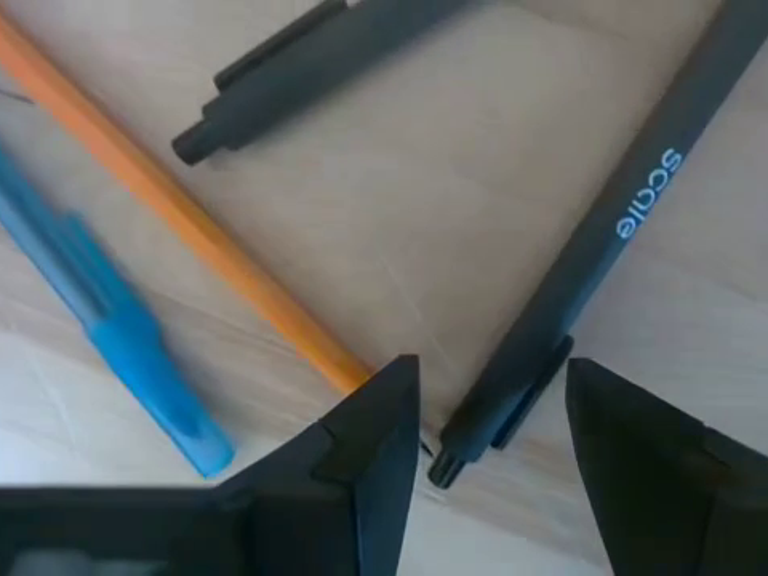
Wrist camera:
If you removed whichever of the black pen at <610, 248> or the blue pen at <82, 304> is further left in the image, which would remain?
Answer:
The black pen.
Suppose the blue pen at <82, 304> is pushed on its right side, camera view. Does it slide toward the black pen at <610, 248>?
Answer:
No.
